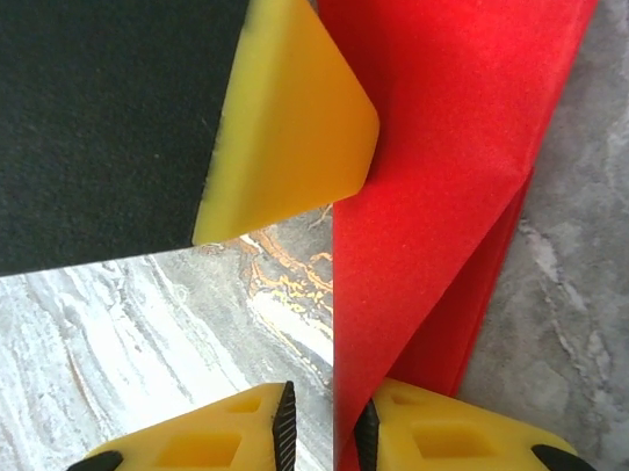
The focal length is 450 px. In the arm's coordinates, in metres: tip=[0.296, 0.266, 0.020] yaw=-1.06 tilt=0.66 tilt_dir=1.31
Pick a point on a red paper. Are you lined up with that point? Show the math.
Red paper: pixel (460, 42)
Going straight down, the gripper lands at: (325, 400)
Gap right in the picture ≈ 0.029 m
Gap up in the picture ≈ 0.068 m
Picture right, in the arm's axes = (cos(yaw), sin(yaw)) = (cos(-1.06), sin(-1.06)) = (0.489, -0.872)
Picture up, in the arm's axes = (-sin(yaw), cos(yaw)) = (0.872, 0.489)
Move = gap right · picture right + gap up · picture up = 0.029 · (0.489, -0.872) + 0.068 · (0.872, 0.489) = (0.073, 0.008) m
Goal = tip + move = (0.296, 0.266) + (0.073, 0.008) = (0.369, 0.274) m
Distance to move = √(0.073² + 0.008²) = 0.073 m
Lined up (within 0.02 m)? 0.073 ≥ 0.02, so no
